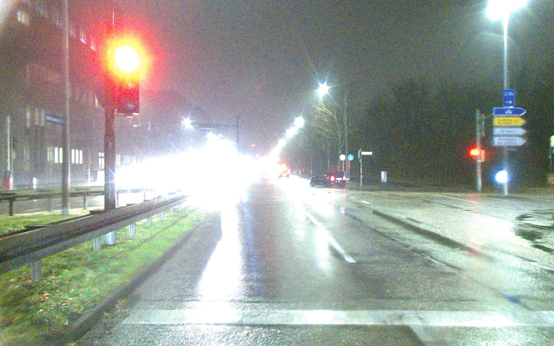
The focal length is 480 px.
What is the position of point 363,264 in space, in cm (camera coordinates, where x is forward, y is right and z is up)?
(829, 148, -150)

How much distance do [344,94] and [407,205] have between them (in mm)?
37230

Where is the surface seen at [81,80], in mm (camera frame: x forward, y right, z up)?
(62369, -25356, 11446)

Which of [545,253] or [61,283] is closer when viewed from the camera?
[61,283]

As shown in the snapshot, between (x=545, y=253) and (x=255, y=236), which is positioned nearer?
(x=545, y=253)

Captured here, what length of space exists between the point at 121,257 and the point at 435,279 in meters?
4.65

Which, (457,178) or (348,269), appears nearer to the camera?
(348,269)

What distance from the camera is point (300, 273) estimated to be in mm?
7298

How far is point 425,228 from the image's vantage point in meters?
12.9

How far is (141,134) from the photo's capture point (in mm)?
67119

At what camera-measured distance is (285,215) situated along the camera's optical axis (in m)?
16.1

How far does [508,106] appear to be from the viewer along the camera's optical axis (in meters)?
25.9

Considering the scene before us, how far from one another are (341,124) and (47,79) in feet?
116

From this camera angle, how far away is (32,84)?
4905 centimetres

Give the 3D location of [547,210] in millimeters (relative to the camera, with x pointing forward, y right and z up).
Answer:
(18279, 10306, -1364)

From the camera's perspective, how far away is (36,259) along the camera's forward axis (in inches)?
183

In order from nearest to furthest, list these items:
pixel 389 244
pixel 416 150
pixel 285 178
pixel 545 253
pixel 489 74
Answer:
1. pixel 545 253
2. pixel 389 244
3. pixel 489 74
4. pixel 416 150
5. pixel 285 178

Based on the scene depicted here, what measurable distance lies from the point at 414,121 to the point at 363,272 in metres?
65.4

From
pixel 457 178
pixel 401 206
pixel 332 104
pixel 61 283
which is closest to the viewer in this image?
pixel 61 283

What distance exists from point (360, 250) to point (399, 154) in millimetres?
60427

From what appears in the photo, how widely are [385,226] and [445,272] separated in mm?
5850

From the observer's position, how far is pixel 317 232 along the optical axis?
12023 millimetres

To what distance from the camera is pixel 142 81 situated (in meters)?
8.77
